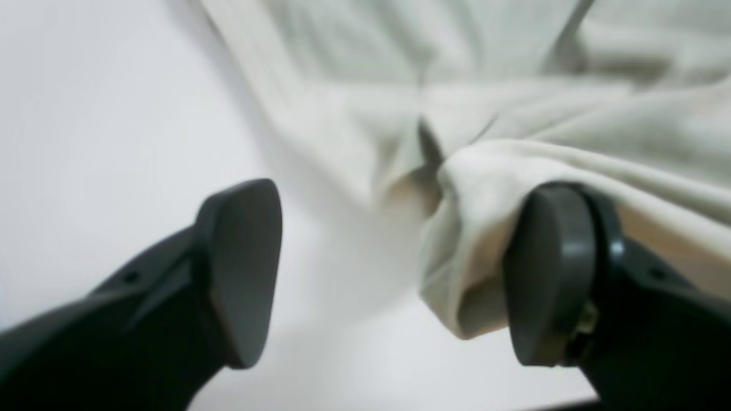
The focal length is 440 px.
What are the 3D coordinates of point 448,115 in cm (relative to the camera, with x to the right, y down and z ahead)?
(3.2, -3.4, 16.9)

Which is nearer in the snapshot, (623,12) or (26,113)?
(623,12)

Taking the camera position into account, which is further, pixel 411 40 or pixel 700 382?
pixel 411 40

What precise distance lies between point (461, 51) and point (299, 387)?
0.192m

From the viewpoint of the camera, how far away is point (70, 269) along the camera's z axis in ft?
0.960

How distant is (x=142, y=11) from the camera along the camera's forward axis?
0.743ft

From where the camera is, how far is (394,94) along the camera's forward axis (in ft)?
0.593

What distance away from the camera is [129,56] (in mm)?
237

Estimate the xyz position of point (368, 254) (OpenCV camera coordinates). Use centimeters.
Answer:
(0.2, 2.3, 20.3)

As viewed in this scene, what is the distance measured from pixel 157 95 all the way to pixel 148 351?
0.192 meters

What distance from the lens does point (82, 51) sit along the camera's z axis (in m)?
0.249

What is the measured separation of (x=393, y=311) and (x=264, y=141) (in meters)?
0.101

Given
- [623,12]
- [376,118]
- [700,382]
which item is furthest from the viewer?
[376,118]

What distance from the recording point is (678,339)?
0.205 ft

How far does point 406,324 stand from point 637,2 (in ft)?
0.500

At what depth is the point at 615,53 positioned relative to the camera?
130 millimetres

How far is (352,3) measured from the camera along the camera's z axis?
178 millimetres

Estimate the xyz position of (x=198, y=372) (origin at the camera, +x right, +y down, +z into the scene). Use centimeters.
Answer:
(-3.2, 3.3, 8.7)

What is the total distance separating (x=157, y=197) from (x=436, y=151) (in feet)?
0.532

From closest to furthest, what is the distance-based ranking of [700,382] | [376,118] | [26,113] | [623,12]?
[700,382], [623,12], [376,118], [26,113]

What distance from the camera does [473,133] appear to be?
0.534 feet

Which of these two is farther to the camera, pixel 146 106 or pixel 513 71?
pixel 146 106

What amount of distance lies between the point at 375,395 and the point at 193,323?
0.161 meters
